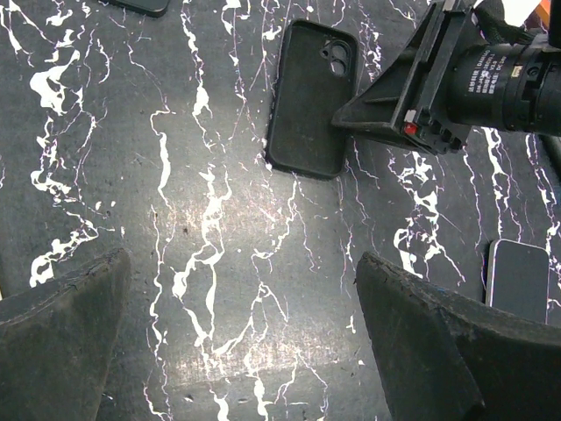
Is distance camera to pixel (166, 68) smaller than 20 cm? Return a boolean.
false
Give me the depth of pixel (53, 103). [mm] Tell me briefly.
Pixel (53, 103) lies at roughly 294 mm from the camera.
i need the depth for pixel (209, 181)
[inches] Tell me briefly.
Relative to the camera, pixel (209, 181) sits at a depth of 12.9 in.
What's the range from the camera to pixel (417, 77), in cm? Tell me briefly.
Pixel (417, 77) is at a depth of 29.1 cm.
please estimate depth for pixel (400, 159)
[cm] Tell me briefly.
The range from the camera to pixel (400, 159) is 39.5 cm.
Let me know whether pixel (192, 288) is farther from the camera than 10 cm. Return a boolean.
true
